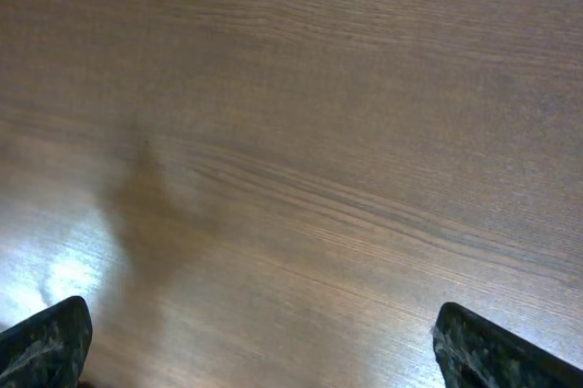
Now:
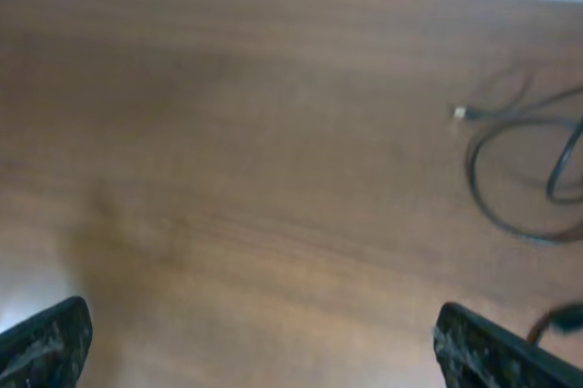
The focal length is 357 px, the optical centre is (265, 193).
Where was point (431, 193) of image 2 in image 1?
[548, 147]
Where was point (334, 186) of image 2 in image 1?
[406, 135]
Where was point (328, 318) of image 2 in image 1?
[386, 297]
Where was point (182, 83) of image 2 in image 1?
out of view
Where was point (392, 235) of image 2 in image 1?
[481, 203]
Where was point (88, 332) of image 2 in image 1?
on the gripper
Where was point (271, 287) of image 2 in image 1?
[320, 258]
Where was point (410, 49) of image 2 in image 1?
out of view
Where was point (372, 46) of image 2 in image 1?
out of view
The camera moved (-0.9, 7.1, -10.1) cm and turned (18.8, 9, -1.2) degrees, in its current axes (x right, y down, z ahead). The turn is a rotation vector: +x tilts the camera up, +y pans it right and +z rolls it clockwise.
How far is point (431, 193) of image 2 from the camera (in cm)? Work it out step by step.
In image 1: (548, 147)
Lens distortion: small
Corrected for the turn = (548, 147) rotated by (-18.8, -9, 1.2) degrees = (469, 269)
Shift in y = 269 - 193 = 76 px
Pixels from centre = 269 - 193 = 76 px
Depth = (focal length × move down - pixels from centre × move ahead) / shift = (357 × 7.1 - 76 × (-10.1)) / 76 = (2534.7 - (-767.6)) / 76 = 3302.3 / 76 = 43.5 cm
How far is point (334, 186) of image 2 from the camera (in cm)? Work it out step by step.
In image 1: (406, 135)
Lens distortion: small
Corrected for the turn = (406, 135) rotated by (-18.8, -9, 1.2) degrees = (344, 256)
Shift in y = 256 - 186 = 70 px
Pixels from centre = 256 - 193 = 63 px
Depth = (focal length × move down - pixels from centre × move ahead) / shift = (357 × 7.1 - 63 × (-10.1)) / 70 = (2534.7 - (-636.3)) / 70 = 3171 / 70 = 45.3 cm
